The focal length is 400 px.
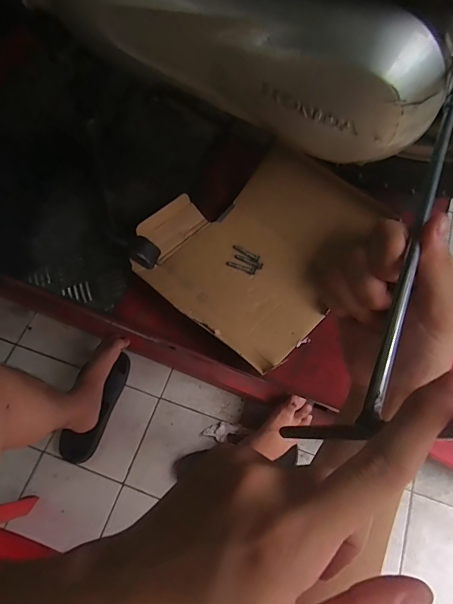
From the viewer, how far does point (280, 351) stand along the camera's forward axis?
19.32 inches

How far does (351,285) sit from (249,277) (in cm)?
30.6

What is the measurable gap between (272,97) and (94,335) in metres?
0.75

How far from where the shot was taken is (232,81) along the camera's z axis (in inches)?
13.17

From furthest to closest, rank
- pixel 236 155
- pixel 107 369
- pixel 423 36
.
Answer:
pixel 107 369
pixel 236 155
pixel 423 36

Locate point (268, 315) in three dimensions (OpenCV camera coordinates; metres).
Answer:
(0.054, 0.018, 0.519)

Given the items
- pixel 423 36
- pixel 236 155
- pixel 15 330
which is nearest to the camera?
pixel 423 36

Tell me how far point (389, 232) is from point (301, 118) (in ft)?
0.52

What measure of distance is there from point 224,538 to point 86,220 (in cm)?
50.0

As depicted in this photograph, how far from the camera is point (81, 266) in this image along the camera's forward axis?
21.51 inches

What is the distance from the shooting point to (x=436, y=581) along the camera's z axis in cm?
77.3

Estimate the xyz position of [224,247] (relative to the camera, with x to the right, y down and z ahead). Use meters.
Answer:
(-0.003, -0.077, 0.566)

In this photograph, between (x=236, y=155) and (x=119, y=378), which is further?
(x=119, y=378)

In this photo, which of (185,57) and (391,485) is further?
(185,57)

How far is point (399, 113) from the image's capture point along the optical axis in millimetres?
301

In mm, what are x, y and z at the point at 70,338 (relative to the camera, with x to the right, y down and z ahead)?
(-375, 88, 963)

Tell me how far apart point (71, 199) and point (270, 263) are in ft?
0.99

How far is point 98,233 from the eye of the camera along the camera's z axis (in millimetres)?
550

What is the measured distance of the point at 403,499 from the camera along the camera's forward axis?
2.754ft

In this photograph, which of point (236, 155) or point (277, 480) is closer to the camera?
point (277, 480)

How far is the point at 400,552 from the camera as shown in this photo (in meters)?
0.80

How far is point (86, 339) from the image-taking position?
951 millimetres

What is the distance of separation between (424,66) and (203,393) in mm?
788
